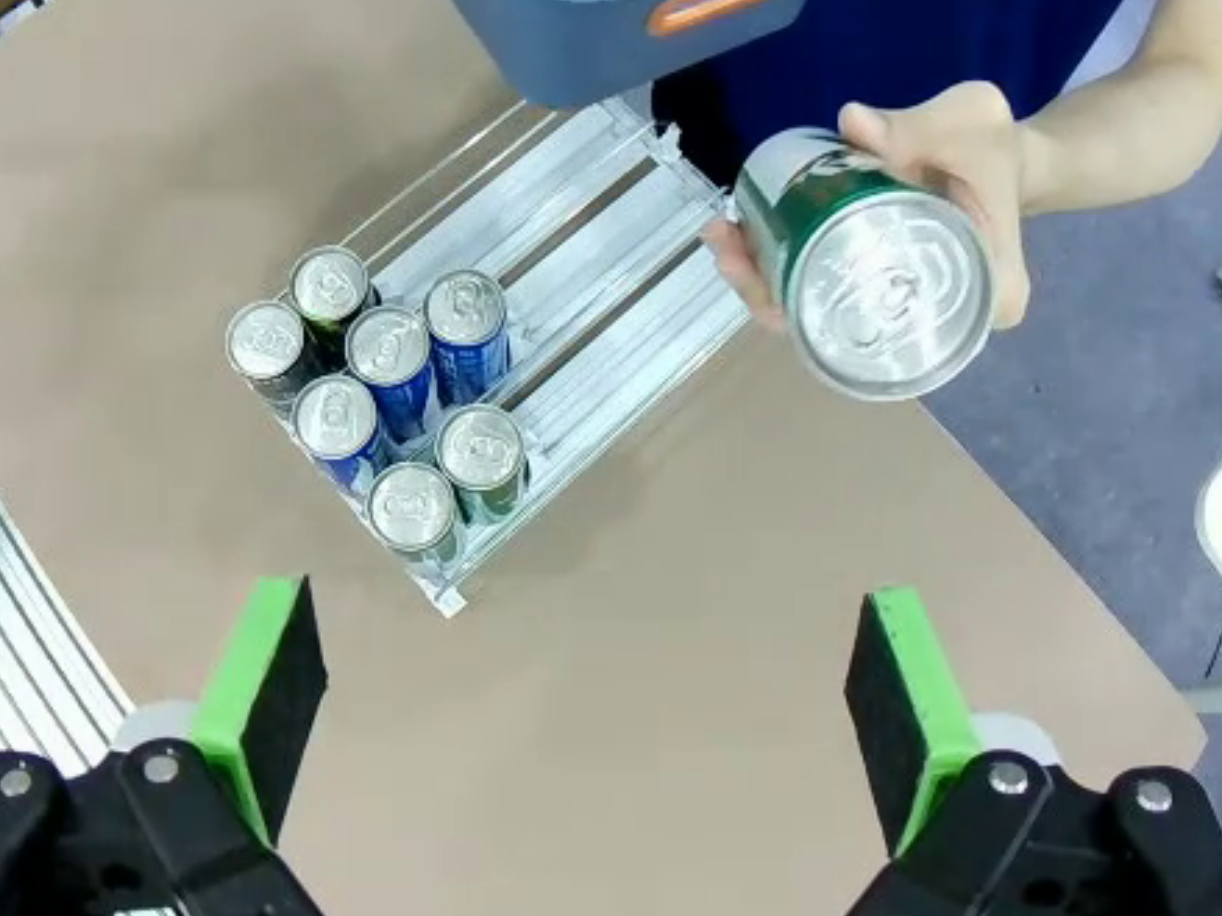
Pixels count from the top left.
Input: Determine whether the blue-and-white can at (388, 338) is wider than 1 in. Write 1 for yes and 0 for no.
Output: 1
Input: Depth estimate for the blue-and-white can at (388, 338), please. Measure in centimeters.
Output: 60.0
